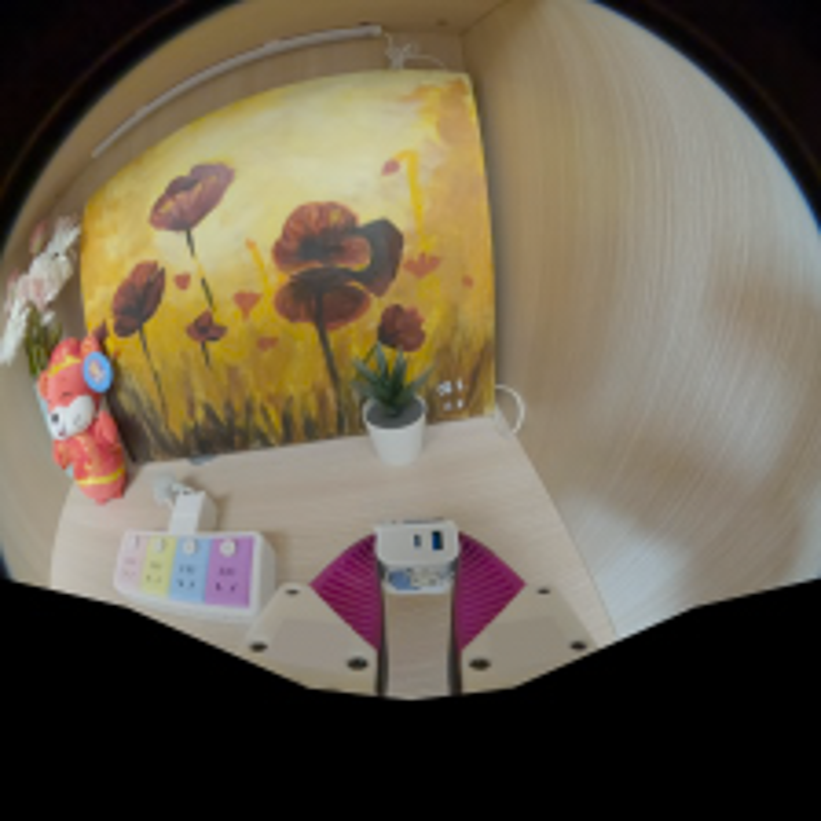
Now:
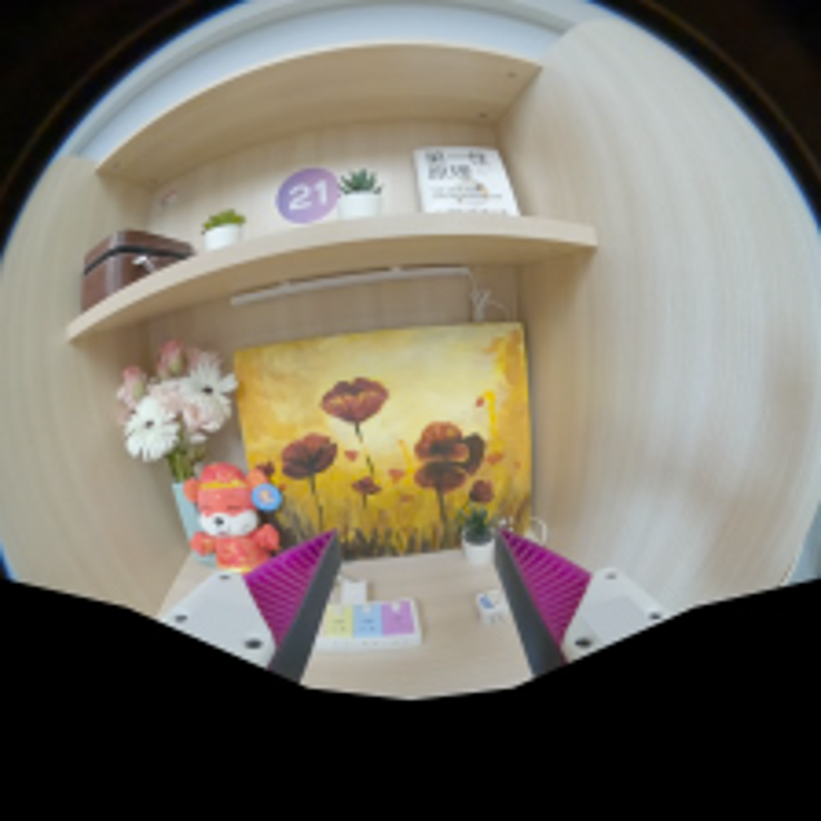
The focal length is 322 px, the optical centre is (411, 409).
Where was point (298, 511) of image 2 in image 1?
[136, 385]
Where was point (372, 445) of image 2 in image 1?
[208, 258]
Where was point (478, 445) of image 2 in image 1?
[388, 238]
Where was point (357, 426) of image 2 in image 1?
[188, 235]
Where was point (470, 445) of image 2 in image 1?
[374, 238]
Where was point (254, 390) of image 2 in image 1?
[94, 234]
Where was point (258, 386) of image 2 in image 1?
[97, 227]
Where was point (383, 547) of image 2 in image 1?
[246, 433]
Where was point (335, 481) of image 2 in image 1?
[166, 329]
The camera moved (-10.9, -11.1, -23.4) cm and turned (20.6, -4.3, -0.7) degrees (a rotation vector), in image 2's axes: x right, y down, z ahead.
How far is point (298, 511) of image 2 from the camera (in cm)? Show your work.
Match in image 1: (136, 385)
Lens distortion: too large to triangulate
Estimated depth ≈ 52.2 cm
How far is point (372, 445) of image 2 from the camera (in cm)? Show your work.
Match in image 1: (208, 258)
Lens distortion: too large to triangulate
Estimated depth ≈ 51.8 cm
